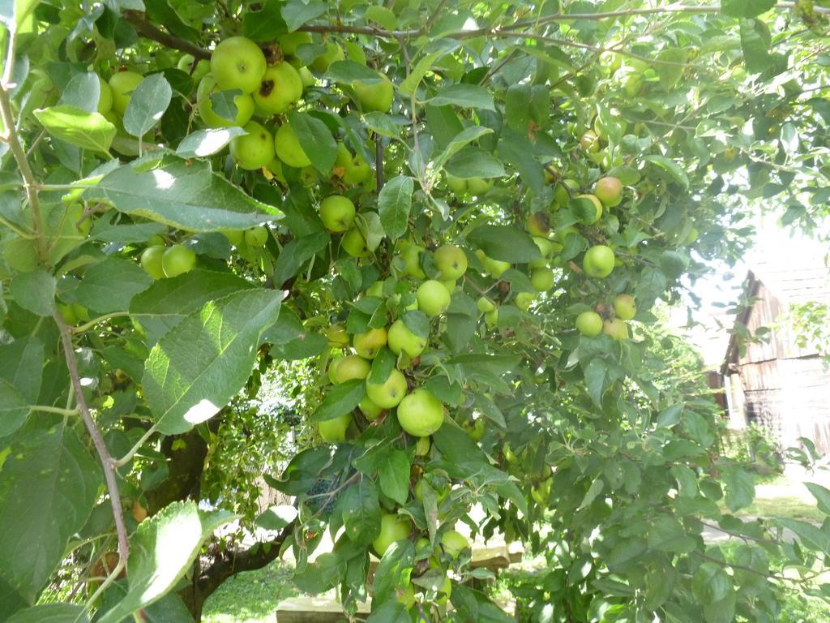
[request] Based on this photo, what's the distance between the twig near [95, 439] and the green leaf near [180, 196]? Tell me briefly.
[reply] About 0.12 meters apart.
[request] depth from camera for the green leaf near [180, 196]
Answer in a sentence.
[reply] The green leaf near [180, 196] sits about 0.37 meters away.
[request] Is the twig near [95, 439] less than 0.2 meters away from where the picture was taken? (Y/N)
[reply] N
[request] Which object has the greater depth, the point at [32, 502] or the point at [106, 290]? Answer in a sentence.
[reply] It would be the point at [106, 290].
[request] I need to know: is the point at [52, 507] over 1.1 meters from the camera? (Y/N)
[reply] N
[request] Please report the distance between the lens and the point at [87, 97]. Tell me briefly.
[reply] Maybe 0.44 meters.
